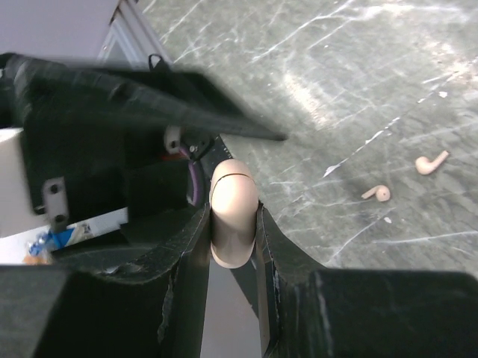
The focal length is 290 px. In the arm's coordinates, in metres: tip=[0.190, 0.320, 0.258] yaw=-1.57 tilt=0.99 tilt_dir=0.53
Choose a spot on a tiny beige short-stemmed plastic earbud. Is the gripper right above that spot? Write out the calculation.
Tiny beige short-stemmed plastic earbud: pixel (381, 192)
Where the gripper would land: (371, 182)
Error right in the image ~ 0.014 m
Error up in the image ~ -0.009 m
Image right, in the arm's axes = (cos(yaw), sin(yaw)) = (cos(-1.57), sin(-1.57)) = (0.001, -1.000)
Image up, in the arm's axes = (-sin(yaw), cos(yaw)) = (1.000, 0.001)
Move = error right * image right + error up * image up = 0.014 * (0.001, -1.000) + (-0.009) * (1.000, 0.001) = (-0.009, -0.014) m
New position = tip + move = (0.190, 0.320) + (-0.009, -0.014) = (0.181, 0.306) m
Length of the move = sqrt((-0.009)**2 + (-0.014)**2) = 0.017 m
Lined up (within 0.02 m)? 0.017 < 0.02, so yes
